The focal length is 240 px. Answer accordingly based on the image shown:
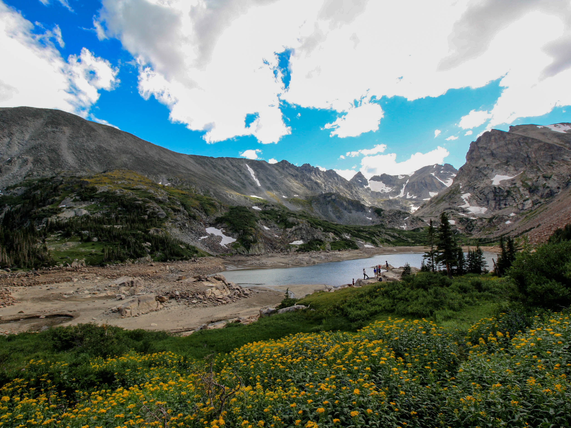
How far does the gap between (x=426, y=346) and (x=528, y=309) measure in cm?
615

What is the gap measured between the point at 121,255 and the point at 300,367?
87.6 metres

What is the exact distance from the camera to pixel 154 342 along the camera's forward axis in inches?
707

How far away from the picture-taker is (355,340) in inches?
403

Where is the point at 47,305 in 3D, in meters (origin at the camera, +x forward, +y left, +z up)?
(34.45, 33.29, -12.87)

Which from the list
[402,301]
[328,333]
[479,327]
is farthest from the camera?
[402,301]

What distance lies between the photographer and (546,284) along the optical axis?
10.5 m

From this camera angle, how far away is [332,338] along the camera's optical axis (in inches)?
429

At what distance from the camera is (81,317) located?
30327 mm

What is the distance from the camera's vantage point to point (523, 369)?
5436mm

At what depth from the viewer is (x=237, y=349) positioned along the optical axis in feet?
43.9

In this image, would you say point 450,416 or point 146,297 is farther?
point 146,297

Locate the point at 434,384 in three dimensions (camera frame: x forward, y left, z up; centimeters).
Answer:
(600, -368, -422)

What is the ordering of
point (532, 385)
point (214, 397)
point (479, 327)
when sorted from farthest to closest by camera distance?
point (479, 327)
point (214, 397)
point (532, 385)

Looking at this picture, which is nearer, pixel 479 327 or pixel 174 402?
pixel 174 402

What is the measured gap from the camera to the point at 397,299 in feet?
66.5

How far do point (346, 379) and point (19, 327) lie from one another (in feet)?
121

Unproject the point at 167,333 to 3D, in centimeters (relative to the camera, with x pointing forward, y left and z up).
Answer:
(2258, 1088, -1110)

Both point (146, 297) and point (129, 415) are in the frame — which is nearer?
point (129, 415)

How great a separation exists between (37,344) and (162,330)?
31.4 ft

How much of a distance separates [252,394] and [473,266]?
49.7m

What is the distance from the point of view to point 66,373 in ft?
30.2

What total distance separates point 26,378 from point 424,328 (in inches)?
619
